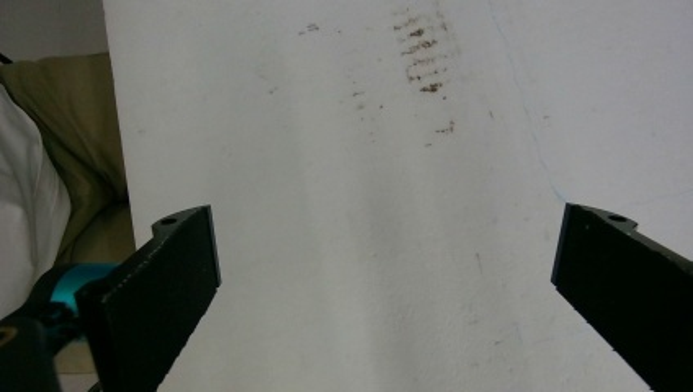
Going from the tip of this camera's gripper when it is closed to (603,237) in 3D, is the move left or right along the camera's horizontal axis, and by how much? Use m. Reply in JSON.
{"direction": "right", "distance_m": 0.049}

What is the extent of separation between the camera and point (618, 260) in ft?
0.25

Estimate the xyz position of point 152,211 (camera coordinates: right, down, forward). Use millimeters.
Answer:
(-143, 12, 263)

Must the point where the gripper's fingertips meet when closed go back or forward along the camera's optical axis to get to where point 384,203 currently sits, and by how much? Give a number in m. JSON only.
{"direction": "forward", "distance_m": 0.142}

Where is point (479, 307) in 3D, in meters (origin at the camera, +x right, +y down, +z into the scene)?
(0.091, 0.076, 0.240)

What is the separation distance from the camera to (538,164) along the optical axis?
0.25m

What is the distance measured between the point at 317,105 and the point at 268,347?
0.18 metres

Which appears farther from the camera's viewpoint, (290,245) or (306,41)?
(306,41)

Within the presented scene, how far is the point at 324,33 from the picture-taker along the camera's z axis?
0.28m

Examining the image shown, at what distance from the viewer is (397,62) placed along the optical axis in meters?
0.27

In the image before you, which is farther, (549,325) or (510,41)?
(510,41)

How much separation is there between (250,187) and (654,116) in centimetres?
29.5

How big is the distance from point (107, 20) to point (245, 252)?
224 millimetres

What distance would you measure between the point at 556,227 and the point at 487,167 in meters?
0.06

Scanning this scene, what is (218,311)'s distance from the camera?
249mm

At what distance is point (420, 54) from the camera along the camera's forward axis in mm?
268

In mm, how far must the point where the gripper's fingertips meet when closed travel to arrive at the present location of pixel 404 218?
143

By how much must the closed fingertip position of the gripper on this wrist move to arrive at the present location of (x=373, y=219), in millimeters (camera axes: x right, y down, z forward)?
(11, 11, 140)

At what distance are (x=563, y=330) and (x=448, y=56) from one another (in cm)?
20.9

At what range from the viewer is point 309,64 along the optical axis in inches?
10.71

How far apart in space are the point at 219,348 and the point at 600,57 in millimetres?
346

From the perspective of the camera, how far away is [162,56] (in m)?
0.28

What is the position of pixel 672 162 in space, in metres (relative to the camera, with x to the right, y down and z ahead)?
(0.229, -0.023, 0.247)

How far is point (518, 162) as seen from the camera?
253mm

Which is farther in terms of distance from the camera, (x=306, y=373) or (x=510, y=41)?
(x=510, y=41)
